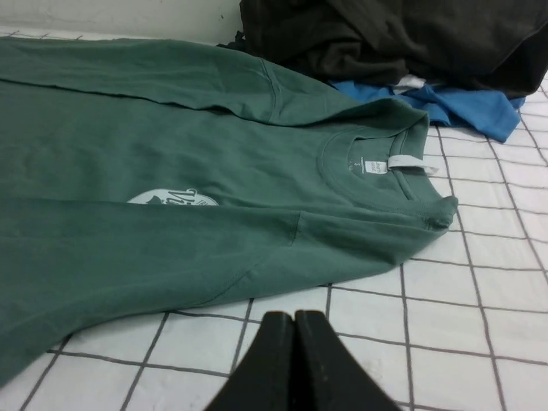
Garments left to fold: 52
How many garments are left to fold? 52 garments
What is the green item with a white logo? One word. Shirt
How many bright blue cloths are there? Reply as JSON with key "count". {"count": 1}
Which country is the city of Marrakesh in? Morocco
Camera-to-shoulder at (345, 245) range? [m] Digits only. 0.369
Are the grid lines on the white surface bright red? No, the grid lines are dark, not red.
